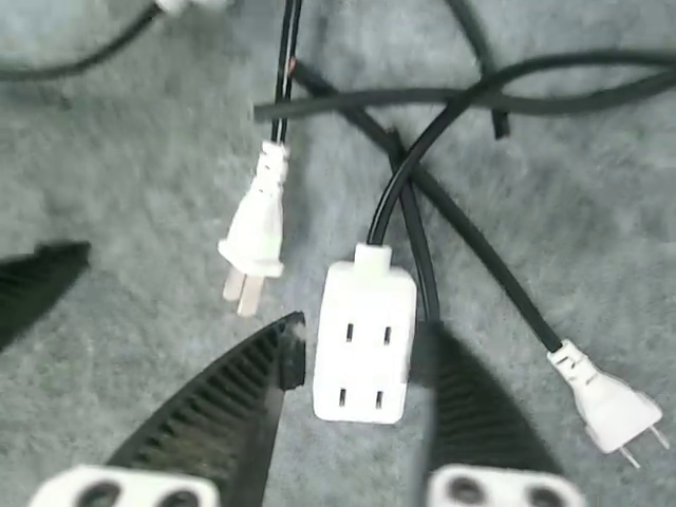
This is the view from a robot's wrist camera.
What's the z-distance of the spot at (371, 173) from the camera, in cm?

17 centimetres

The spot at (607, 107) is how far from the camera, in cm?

16 centimetres

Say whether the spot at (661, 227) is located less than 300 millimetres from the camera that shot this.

yep

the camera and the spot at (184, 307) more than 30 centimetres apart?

nope

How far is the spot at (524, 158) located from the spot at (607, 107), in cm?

3 centimetres

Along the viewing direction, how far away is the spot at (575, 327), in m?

0.18 metres

